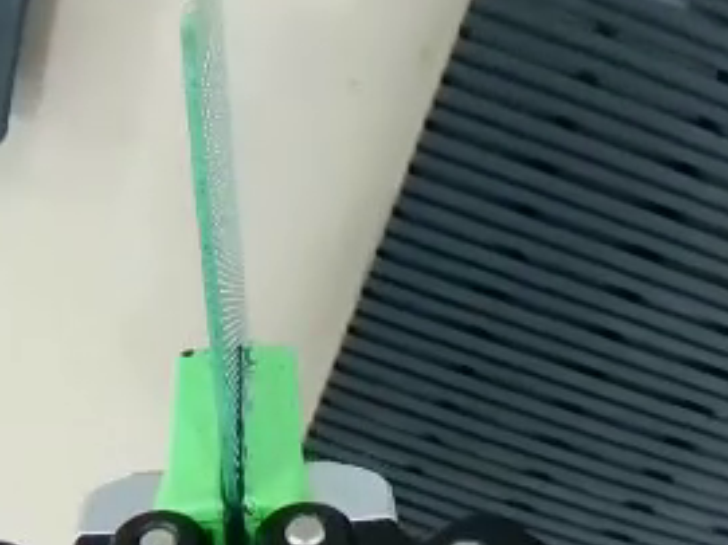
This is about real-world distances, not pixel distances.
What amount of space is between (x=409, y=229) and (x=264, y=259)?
0.205 feet

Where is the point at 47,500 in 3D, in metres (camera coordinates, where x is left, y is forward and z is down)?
(0.143, 0.423, 0.107)

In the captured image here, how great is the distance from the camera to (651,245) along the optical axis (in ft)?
1.022

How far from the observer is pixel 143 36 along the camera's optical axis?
324 millimetres

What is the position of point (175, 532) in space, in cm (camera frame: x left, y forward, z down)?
(2.1, 10.7, 3.0)

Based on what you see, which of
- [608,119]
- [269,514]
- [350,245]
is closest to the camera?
[269,514]

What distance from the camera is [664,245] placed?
1.021 ft

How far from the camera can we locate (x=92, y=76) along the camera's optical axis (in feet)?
1.092

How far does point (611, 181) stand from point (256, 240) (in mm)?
129

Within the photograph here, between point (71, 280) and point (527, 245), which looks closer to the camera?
point (527, 245)

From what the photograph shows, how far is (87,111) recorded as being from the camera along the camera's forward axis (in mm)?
339

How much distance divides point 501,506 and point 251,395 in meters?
0.254

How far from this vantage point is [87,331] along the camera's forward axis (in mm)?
380

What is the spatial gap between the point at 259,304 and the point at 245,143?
0.209 feet

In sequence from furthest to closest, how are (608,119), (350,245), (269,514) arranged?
(350,245) → (608,119) → (269,514)

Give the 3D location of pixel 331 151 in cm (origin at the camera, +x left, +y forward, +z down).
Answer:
(1.1, 33.6, -4.2)

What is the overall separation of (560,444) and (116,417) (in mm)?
181

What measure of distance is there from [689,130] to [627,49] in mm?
34

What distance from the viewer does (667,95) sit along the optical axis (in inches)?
11.56

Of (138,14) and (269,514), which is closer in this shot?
(269,514)

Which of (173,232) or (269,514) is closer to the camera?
(269,514)

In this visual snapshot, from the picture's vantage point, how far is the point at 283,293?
362 mm

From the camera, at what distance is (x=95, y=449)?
406 mm
